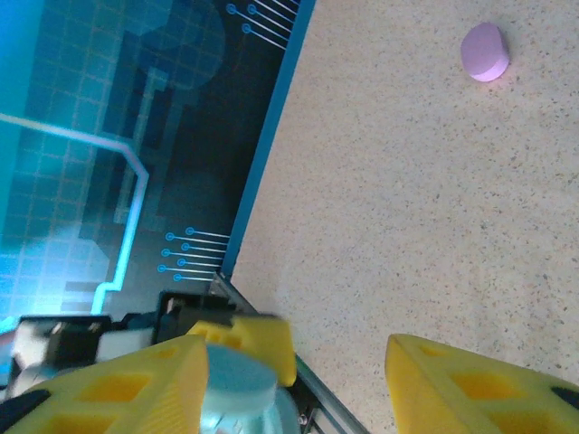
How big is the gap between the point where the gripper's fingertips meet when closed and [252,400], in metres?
0.045

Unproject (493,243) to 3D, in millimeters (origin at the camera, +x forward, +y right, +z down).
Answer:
(352, 203, 23)

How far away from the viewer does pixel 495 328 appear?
1.108ft

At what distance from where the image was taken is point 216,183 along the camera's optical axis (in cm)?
76.9

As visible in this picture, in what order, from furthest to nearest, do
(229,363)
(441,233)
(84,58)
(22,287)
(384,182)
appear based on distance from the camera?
(22,287) → (84,58) → (384,182) → (441,233) → (229,363)

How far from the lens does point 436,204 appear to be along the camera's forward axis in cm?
40.9

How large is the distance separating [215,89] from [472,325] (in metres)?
0.608

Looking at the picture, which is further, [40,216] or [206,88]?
[206,88]

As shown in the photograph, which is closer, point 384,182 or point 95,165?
point 384,182

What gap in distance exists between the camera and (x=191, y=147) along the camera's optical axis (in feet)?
2.352

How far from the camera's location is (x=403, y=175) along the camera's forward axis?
452mm

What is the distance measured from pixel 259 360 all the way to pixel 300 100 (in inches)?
22.89

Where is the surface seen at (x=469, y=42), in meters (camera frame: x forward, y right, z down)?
(0.379, 0.193, -0.192)

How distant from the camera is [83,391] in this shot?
65 millimetres

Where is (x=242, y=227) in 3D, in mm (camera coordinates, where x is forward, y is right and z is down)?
(787, -106, 15)

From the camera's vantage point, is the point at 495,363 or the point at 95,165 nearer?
the point at 495,363

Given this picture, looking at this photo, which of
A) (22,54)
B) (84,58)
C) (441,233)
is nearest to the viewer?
(441,233)

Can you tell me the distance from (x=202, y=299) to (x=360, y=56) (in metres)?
0.479

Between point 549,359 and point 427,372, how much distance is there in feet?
1.038

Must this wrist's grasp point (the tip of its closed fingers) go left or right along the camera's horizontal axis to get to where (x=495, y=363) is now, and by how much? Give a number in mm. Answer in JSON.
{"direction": "right", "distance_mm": 40}

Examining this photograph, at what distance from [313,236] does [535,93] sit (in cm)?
34.1

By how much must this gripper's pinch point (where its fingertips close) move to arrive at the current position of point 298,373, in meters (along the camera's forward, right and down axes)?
(0.456, 0.011, 0.204)

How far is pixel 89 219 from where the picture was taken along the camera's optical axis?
2.150 ft

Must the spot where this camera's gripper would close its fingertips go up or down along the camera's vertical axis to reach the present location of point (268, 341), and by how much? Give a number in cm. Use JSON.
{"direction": "down", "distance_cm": 2.4}

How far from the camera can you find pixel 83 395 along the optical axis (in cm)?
6.4

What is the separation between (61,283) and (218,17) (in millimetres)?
585

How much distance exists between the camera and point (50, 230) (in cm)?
62.7
